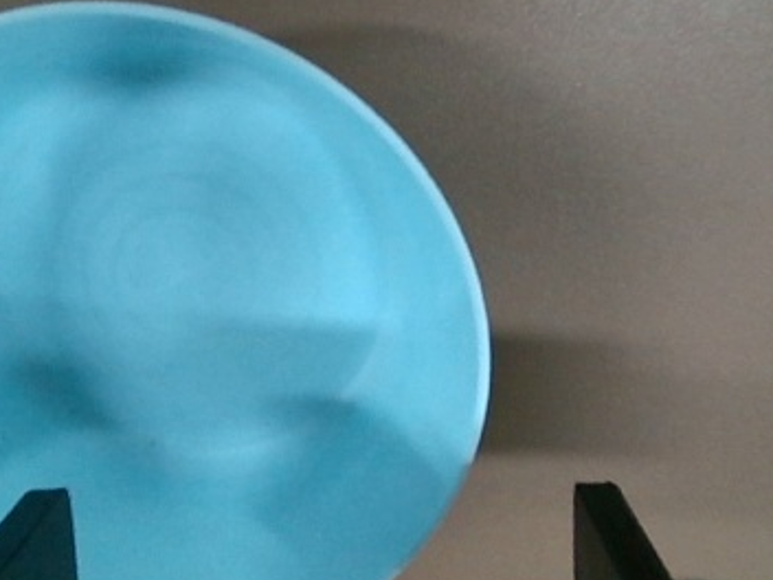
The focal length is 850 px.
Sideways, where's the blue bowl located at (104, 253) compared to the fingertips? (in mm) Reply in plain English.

Taken left-right from the claw, the blue bowl is located 47 mm left.

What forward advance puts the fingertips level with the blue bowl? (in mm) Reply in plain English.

Along the tool axis, the blue bowl sits beyond the tool tip by 21 mm.

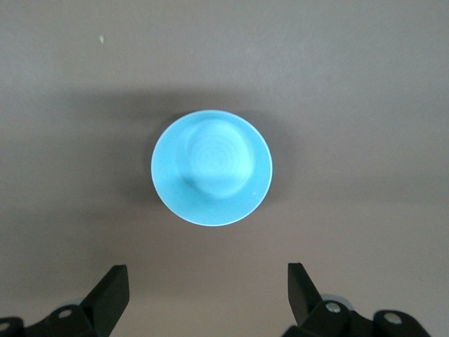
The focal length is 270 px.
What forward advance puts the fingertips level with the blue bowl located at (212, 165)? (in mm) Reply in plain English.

Along the tool axis, the blue bowl sits beyond the tool tip by 154 mm.

